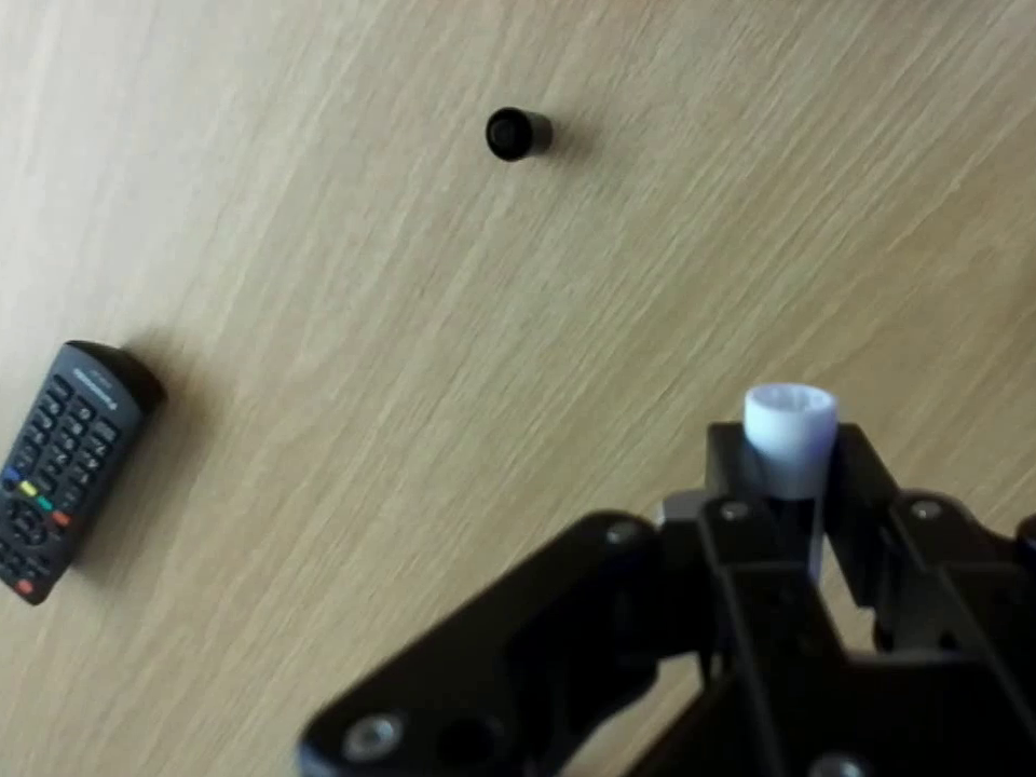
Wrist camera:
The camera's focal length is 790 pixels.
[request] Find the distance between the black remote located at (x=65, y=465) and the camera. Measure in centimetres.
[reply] 38.0 centimetres.
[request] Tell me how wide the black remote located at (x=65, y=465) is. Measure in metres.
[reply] 0.052 metres.
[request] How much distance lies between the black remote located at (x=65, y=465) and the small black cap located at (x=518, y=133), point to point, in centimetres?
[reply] 28.6 centimetres.
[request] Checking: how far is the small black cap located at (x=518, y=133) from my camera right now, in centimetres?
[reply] 27.2 centimetres.
